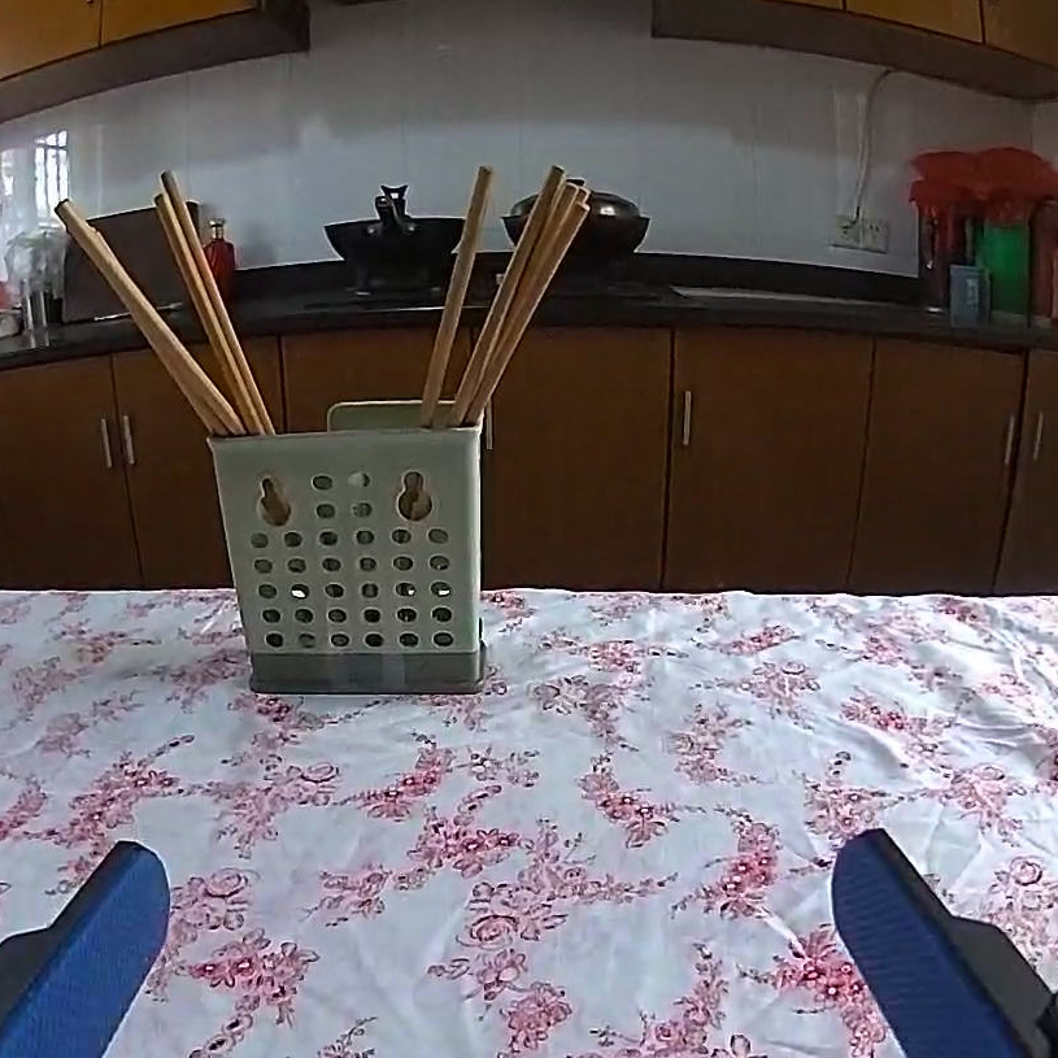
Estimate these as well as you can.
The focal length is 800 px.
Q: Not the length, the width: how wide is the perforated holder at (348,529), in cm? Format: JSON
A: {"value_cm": 12.8}
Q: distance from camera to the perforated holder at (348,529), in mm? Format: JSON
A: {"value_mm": 385}
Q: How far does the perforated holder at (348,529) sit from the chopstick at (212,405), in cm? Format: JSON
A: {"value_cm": 9.0}
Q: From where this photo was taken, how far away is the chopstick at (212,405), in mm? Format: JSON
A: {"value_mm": 346}
